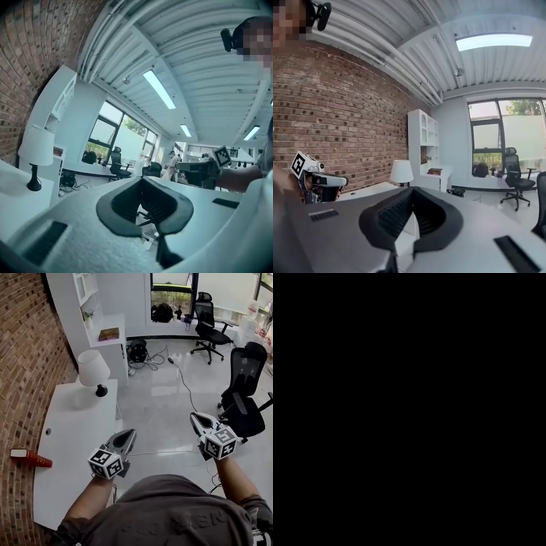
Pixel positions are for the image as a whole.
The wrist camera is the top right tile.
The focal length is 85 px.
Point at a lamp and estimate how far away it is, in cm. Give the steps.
Position in the image: (400, 172)
Endpoints: (391, 172), (412, 172)
Span in pixels = 412 - 391 = 21 px
Physical span: about 18.2 cm
Depth = focal length * physical span / span in pixels = 85 * 18.2 / 21 = 73.7 cm
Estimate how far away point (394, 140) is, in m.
1.401
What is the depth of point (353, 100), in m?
0.845
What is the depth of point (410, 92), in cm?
180.3
